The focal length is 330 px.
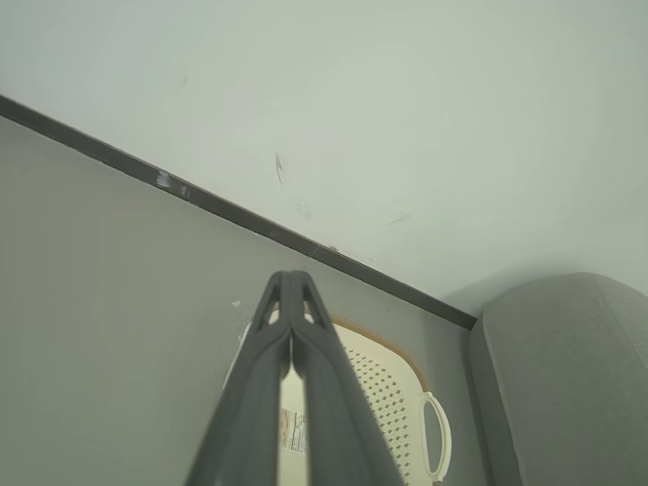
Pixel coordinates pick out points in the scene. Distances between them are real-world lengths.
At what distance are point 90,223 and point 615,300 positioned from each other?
2.906 ft

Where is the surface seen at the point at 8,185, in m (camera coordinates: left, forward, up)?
(0.505, 0.473, 0.091)

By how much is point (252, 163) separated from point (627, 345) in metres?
0.669

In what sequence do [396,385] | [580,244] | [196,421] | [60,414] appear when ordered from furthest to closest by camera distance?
1. [580,244]
2. [396,385]
3. [196,421]
4. [60,414]

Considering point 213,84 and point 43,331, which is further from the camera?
point 213,84

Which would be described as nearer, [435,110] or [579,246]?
[435,110]

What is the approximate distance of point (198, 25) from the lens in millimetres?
444

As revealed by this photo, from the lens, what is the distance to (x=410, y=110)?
1.657 feet

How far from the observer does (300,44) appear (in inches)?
17.79

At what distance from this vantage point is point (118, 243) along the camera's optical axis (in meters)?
0.523

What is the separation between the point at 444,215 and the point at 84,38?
2.247ft

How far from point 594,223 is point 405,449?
51.3 centimetres

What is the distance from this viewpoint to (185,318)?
512mm

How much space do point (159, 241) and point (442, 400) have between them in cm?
63.5

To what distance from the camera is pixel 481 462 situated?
64.8 centimetres

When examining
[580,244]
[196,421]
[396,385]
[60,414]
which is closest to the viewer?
[60,414]

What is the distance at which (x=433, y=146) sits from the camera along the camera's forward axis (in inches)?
21.43

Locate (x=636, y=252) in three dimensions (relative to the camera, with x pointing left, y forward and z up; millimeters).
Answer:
(-591, 643, -17)

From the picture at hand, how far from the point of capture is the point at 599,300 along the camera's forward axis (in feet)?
1.899

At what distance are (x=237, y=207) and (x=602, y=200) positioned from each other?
662 mm

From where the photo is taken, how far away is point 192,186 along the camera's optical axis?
65.9cm

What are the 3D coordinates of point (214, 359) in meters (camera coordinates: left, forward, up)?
(0.167, 0.501, -0.180)
